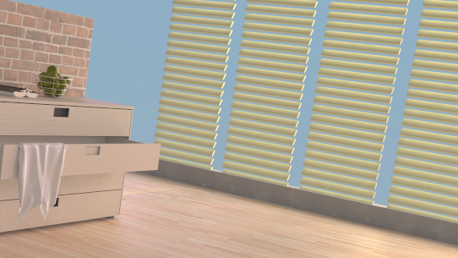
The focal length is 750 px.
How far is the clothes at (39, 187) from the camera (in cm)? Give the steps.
Edge pixels: (43, 142), (43, 220)
Physical span ≈ 32.9 cm
Apparent span = 220 - 142 = 78 px
Distance from the camera = focal length · physical span / apparent span = 750 · 32.9 / 78 = 316.3 cm
